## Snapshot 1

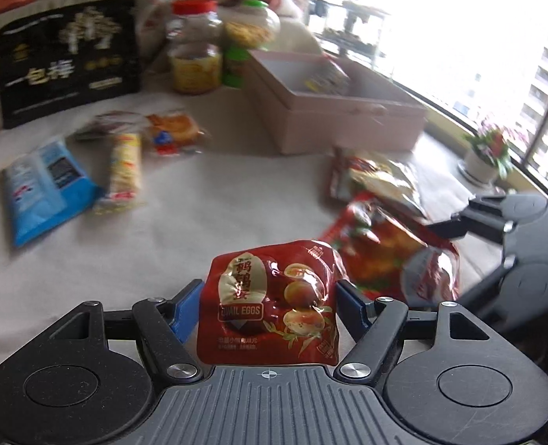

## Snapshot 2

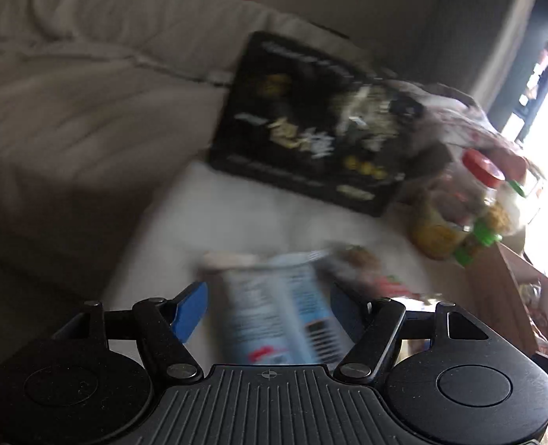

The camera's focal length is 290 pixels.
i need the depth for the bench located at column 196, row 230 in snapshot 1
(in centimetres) Its depth is about 22.2 cm.
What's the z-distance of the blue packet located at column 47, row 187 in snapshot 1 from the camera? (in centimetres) It's about 20.5 cm away.
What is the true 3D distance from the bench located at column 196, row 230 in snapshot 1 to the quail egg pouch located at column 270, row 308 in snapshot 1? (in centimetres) Close to 11.3 cm.
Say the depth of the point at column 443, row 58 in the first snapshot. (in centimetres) It's 191.2 cm away.
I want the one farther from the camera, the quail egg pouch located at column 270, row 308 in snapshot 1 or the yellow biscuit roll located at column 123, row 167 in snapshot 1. Probably the yellow biscuit roll.
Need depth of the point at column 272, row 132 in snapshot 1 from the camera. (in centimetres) The point at column 272, row 132 in snapshot 1 sits about 32.5 cm away.
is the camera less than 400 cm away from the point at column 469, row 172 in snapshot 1 yep
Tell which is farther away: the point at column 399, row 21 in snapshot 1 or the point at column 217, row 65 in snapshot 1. The more distant is the point at column 399, row 21 in snapshot 1.
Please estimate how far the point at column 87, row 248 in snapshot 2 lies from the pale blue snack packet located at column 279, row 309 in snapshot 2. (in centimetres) Somewhere around 39.4 cm.
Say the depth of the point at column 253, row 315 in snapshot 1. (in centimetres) Approximately 12.9 cm.
